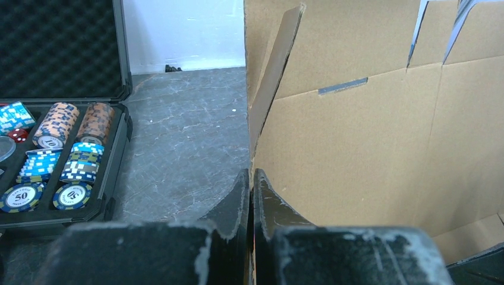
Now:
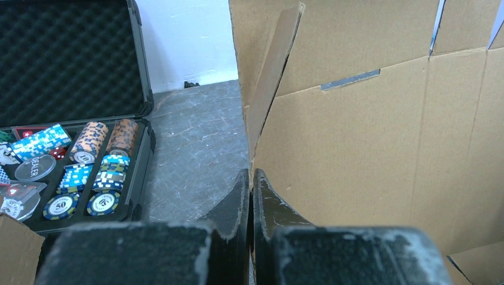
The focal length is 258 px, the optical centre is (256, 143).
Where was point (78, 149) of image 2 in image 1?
[43, 133]
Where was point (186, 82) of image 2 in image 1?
[167, 66]
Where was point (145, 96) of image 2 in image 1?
[123, 79]
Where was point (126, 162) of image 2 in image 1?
[100, 152]
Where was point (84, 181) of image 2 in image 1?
[49, 170]
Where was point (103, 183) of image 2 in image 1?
[73, 174]
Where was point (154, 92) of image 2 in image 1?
[133, 74]
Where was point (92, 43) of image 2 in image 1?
[64, 12]
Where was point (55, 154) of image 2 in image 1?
[15, 136]
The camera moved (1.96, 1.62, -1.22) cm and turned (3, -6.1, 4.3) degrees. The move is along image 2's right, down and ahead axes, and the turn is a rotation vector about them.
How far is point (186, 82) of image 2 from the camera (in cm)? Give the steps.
In image 1: (167, 66)
Lens distortion: small
Without the rotation = (167, 66) rotated by (-3, 6.1, -4.3) degrees = (193, 88)
Shift in x = 193 - 186 = 7 px, too small to triangulate
Depth ~ 62.8 cm
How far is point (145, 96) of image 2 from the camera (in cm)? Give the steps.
In image 1: (123, 79)
Lens distortion: small
Without the rotation = (123, 79) rotated by (-3, 6.1, -4.3) degrees = (154, 104)
Shift in x = 154 - 145 = 9 px, too small to triangulate
Depth ~ 45.9 cm
